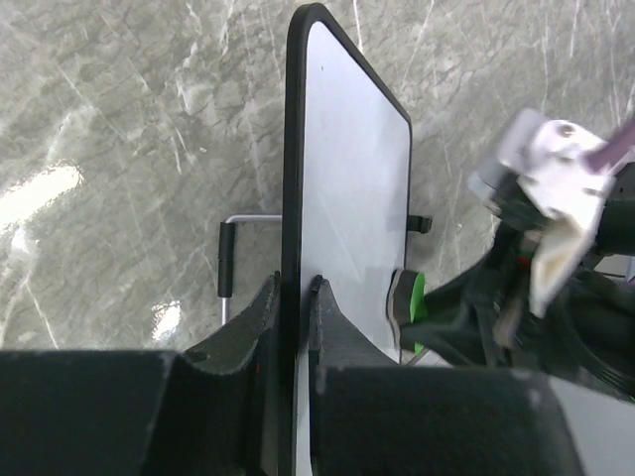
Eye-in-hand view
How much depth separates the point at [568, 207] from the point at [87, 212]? Around 10.0 centimetres deeper.
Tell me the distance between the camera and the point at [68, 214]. 23.5 centimetres.
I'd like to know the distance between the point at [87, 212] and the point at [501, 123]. Somewhere around 37.2 centimetres.
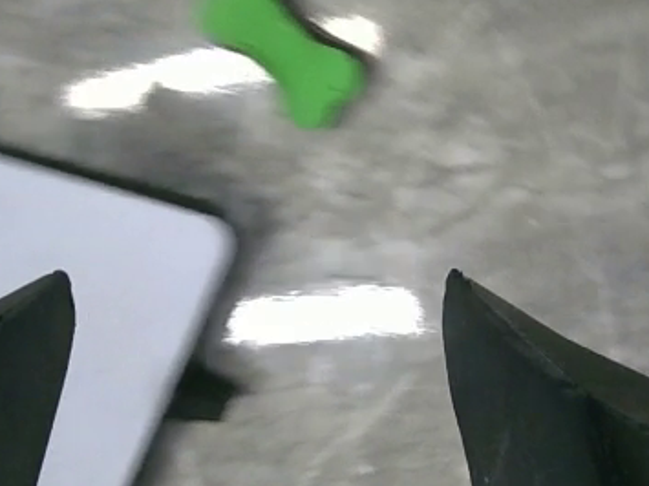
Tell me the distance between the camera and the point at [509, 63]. 28.2 centimetres.
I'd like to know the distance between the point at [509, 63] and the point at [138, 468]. Somewhere around 26.4 centimetres.
